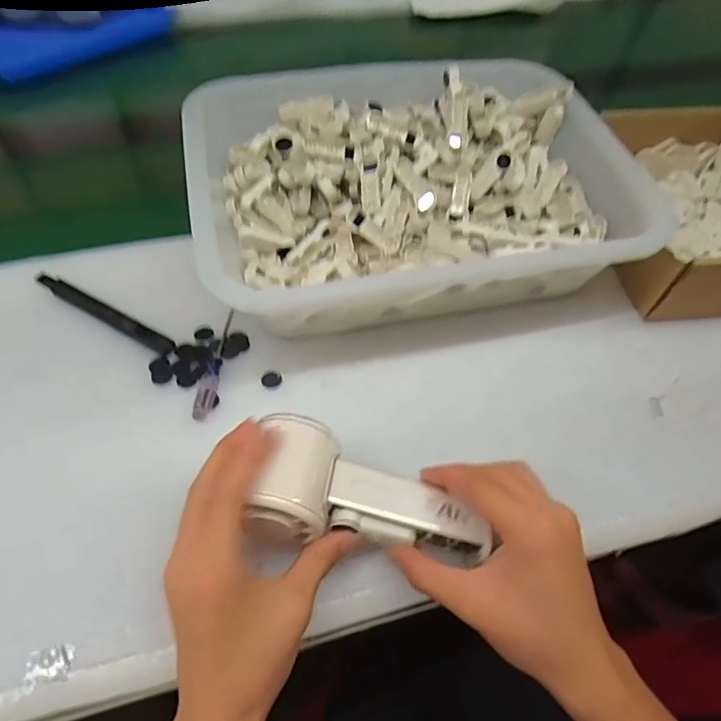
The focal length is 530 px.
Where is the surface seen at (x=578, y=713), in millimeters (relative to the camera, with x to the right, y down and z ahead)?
(105, 171, 259)

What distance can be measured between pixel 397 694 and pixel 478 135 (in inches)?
18.68

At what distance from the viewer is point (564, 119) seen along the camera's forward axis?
1.583 feet

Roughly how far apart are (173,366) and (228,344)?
44mm

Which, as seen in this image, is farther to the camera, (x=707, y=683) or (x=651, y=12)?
(x=651, y=12)

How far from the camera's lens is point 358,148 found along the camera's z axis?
0.46m

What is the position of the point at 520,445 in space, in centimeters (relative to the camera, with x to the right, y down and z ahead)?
(11.1, 5.9, 37.1)

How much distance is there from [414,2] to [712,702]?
1.04m

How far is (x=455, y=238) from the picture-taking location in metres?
0.43

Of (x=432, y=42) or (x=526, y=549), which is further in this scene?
(x=432, y=42)

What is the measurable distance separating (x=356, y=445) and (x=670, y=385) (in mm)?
254

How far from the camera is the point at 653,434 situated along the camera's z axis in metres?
0.40

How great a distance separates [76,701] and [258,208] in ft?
1.15

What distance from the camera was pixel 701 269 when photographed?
396 mm

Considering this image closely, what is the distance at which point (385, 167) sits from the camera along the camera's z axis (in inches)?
17.80

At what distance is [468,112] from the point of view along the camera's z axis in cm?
47.3

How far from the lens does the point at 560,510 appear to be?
281mm

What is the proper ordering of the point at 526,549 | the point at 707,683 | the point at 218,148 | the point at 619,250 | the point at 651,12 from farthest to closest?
the point at 651,12, the point at 707,683, the point at 218,148, the point at 619,250, the point at 526,549

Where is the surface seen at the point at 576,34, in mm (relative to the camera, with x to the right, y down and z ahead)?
(339, -513, 841)

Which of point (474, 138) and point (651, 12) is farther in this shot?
point (651, 12)

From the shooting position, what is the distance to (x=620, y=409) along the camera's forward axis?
0.40 m

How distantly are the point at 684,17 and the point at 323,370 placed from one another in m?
0.90

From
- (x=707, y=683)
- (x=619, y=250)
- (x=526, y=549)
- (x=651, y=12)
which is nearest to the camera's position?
(x=526, y=549)
